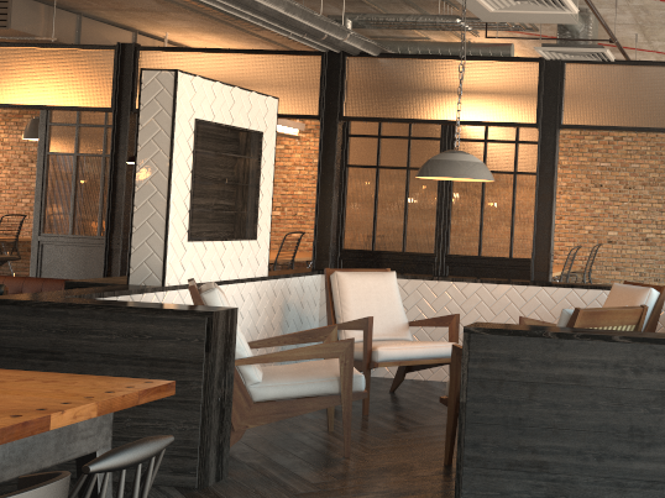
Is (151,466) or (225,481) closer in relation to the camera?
(151,466)

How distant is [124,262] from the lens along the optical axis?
10.3 meters

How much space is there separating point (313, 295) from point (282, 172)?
650 centimetres

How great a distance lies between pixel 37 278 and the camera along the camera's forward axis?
9754 millimetres

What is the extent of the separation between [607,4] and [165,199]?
12.4 ft

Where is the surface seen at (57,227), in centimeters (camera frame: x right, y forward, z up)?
(-268, 1175, 23)

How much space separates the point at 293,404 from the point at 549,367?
5.51 ft

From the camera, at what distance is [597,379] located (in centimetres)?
447

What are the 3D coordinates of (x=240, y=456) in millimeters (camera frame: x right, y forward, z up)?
(-439, 5840, -1092)

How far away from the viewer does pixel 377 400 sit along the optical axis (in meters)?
7.47

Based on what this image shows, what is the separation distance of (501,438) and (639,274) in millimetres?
8996

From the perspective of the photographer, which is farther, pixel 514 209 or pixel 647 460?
pixel 514 209

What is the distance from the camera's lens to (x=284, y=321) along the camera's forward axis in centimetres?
815

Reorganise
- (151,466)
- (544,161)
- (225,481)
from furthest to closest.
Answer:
(544,161) → (225,481) → (151,466)

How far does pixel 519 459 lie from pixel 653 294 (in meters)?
2.65

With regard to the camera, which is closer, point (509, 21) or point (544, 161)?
point (509, 21)

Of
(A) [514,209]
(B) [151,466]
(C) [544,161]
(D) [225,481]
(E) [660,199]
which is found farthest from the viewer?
(E) [660,199]

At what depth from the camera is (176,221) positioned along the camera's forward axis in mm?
6670

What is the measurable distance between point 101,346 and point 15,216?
11.6 metres

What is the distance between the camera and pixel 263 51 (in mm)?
9674

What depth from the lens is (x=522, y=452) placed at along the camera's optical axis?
15.1ft

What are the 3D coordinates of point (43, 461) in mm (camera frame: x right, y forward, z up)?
(-685, 2923, -530)

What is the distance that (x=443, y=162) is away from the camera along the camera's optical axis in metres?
6.42
